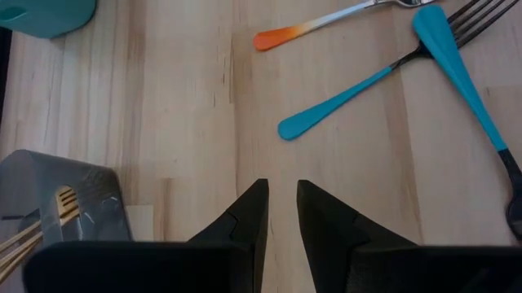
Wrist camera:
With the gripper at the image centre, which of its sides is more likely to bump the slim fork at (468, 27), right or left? Right.
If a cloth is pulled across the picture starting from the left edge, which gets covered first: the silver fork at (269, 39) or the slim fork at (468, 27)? The silver fork.
